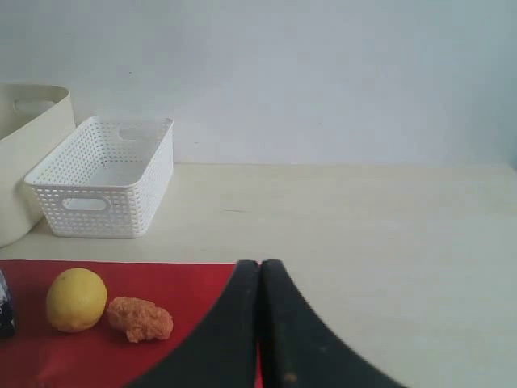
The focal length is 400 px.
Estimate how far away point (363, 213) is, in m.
0.580
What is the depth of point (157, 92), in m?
0.641
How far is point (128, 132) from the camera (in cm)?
67.4
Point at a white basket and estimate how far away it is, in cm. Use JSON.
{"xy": [92, 196], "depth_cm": 49.2}
